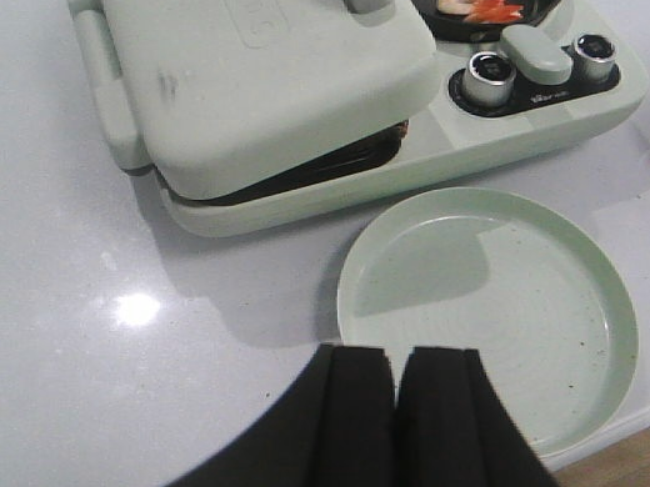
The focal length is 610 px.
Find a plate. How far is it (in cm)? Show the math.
Location: (461, 267)
Endpoints: (362, 233), (632, 380)
Size in the image = sqrt((632 - 362)**2 + (380 - 233)**2) = 307 px
True size ~ 18.6 cm
Distance = focal length * true size / size in the image = 610 * 18.6 / 307 = 37.0 cm
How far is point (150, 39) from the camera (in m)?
0.344
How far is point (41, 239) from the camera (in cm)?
39.0
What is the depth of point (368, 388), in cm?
10.1
